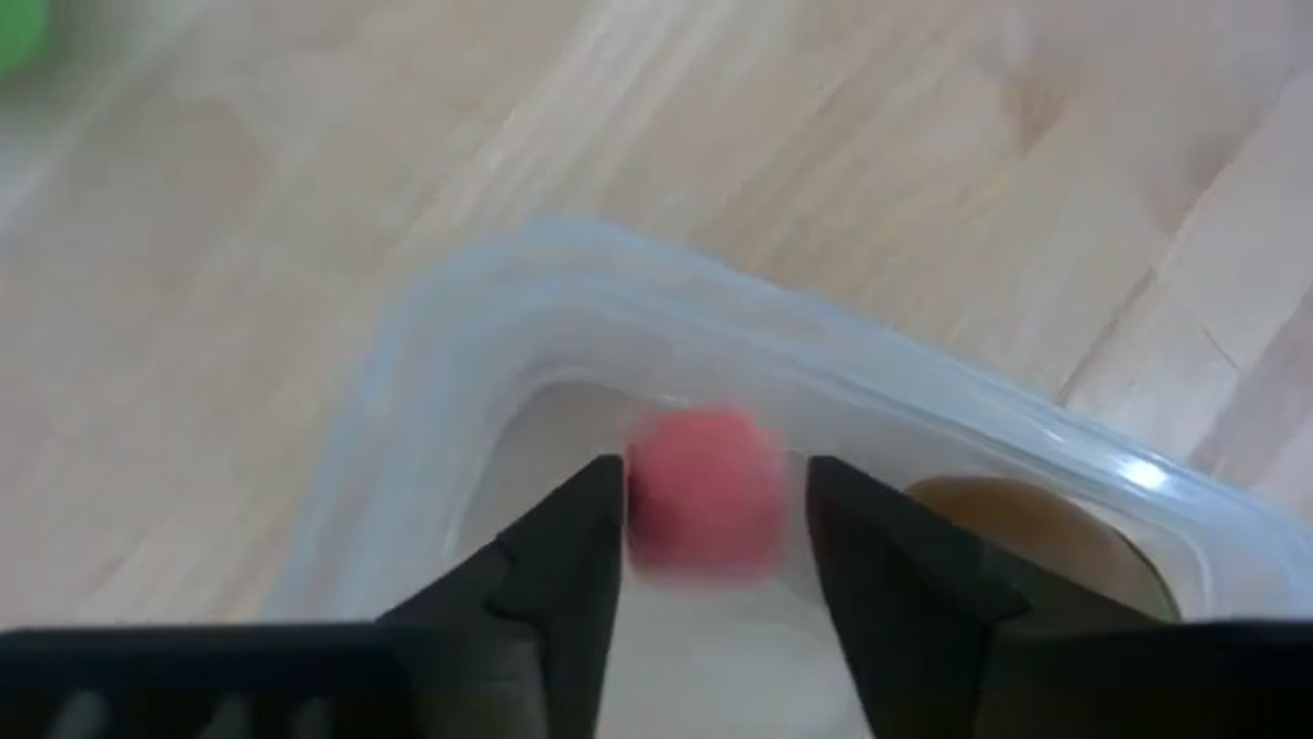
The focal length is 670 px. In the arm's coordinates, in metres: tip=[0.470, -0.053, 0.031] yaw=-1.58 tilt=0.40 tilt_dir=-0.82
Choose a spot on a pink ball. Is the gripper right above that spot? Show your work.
Pink ball: at (704, 458)
Going straight down, the gripper lands at: (722, 492)
Gap right in the image ≈ -0.004 m
Gap up in the image ≈ 0.007 m
Image right, in the arm's axes = (cos(yaw), sin(yaw)) = (cos(-1.58), sin(-1.58)) = (-0.009, -1.000)
Image up, in the arm's axes = (-sin(yaw), cos(yaw)) = (1.000, -0.009)
Move = gap right × image right + gap up × image up = -0.004 × (-0.009, -1.000) + 0.007 × (1.000, -0.009) = (0.007, 0.004) m
Goal = tip + move = (0.470, -0.053) + (0.007, 0.004) = (0.477, -0.049) m
Length of the move = √(0.007² + 0.004²) = 0.008 m
Lined up (within 0.02 m)? 0.008 < 0.02, so yes
